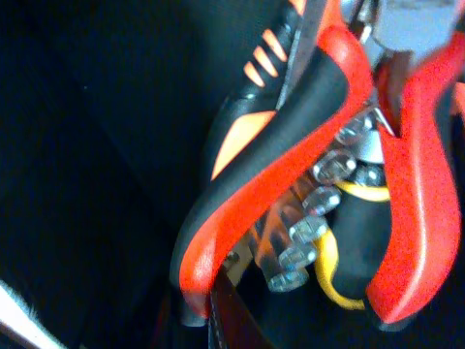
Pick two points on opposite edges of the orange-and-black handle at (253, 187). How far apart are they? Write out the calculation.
Physical span ≈ 7.0 cm
Endpoints: (179, 288), (359, 45)
Span in pixels = √((359 − 179)² + (288 − 45)²) = 302 px
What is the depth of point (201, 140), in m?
0.132
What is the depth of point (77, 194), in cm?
10.3
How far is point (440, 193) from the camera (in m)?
0.069
